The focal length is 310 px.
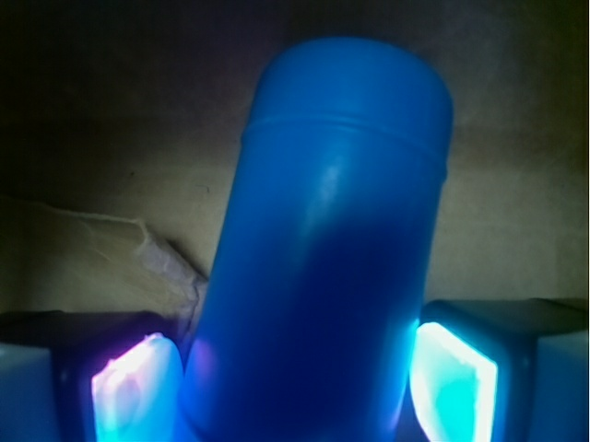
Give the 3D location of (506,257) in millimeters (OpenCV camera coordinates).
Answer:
(52, 7, 67)

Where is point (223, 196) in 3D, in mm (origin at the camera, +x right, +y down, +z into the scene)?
(-13, -7, 71)

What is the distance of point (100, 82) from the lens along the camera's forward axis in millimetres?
66

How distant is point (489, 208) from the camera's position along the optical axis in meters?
0.069

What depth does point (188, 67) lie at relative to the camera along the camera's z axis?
0.065m

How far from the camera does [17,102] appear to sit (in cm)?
6.7

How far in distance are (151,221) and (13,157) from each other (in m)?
0.042

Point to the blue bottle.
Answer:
(322, 230)

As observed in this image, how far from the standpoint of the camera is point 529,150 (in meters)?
0.067

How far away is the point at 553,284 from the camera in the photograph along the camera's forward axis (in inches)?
2.58

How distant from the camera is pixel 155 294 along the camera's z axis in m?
0.067

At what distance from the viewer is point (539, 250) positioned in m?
0.067

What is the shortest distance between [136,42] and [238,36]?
0.022 metres

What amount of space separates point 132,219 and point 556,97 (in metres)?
0.101
